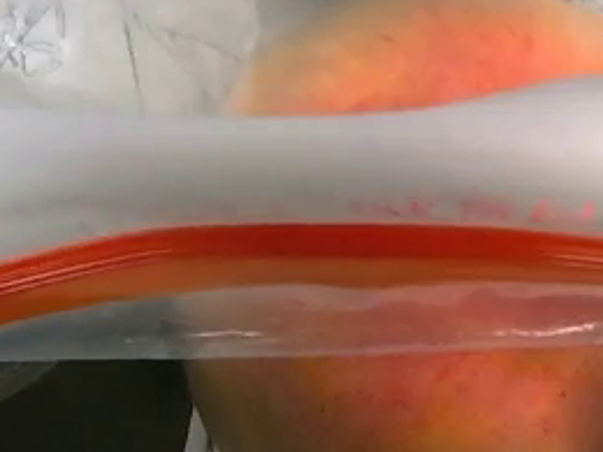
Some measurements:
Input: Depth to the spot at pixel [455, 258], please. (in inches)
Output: 4.4
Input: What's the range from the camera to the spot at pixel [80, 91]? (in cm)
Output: 17.4
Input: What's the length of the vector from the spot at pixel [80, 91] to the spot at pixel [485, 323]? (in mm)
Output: 94
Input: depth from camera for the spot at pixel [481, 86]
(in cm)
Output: 12.4
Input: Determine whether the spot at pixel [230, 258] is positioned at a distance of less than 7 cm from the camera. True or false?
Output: false
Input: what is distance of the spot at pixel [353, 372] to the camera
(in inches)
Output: 4.6
